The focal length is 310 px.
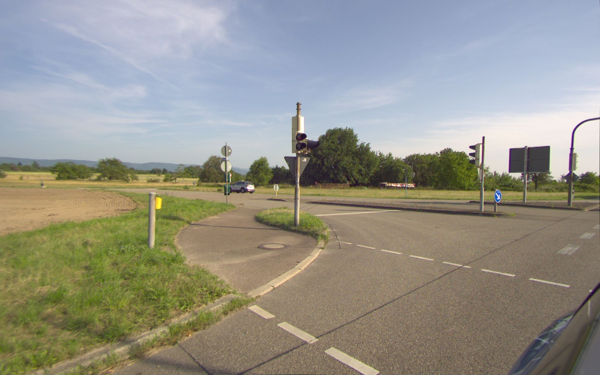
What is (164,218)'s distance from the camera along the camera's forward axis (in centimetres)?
1005

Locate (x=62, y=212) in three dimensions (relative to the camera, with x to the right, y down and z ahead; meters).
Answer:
(-12.32, 1.46, 16.34)

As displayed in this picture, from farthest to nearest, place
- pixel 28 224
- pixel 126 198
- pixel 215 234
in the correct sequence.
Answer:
pixel 126 198 → pixel 28 224 → pixel 215 234

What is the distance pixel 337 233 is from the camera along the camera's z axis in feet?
29.8

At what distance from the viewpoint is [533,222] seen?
11.9 meters

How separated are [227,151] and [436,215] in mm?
11134

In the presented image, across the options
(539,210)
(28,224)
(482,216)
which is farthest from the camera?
(539,210)

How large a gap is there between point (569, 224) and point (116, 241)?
14499 mm

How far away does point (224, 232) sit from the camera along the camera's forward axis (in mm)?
8909

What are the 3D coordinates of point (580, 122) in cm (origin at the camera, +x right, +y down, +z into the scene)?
(1815, -373, 1976)

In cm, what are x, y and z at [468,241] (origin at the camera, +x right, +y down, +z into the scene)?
(443, 142, 794)

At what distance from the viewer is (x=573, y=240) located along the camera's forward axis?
26.9 feet

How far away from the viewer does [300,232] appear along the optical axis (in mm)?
9010

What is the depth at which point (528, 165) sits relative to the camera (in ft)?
71.8

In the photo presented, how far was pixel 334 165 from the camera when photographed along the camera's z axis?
77.6m

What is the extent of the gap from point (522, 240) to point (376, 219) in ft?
17.2

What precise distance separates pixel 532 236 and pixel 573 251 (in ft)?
6.74

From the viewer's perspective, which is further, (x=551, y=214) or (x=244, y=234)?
(x=551, y=214)

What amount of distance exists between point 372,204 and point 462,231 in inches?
399

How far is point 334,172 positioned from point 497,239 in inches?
2638

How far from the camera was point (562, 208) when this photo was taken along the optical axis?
1786cm

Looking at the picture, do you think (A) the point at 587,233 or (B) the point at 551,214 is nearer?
(A) the point at 587,233

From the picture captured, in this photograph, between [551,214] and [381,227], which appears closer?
[381,227]
